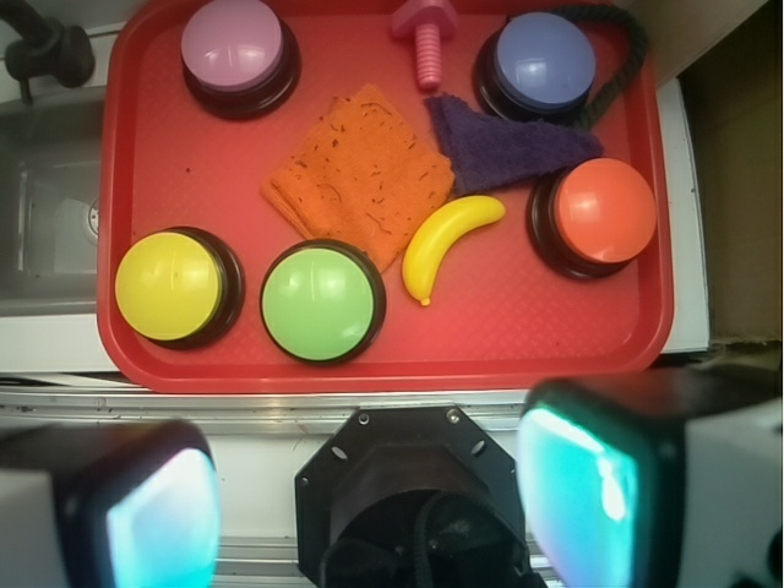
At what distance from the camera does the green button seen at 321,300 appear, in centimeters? approximately 25.4 centimeters
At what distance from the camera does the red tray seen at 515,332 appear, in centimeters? approximately 28.9 centimeters
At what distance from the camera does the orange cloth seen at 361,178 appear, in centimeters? approximately 27.7 centimeters
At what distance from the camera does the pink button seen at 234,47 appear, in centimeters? approximately 26.6 centimeters
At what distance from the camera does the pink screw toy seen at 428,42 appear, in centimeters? approximately 28.3 centimeters
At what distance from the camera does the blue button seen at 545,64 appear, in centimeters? approximately 26.9 centimeters
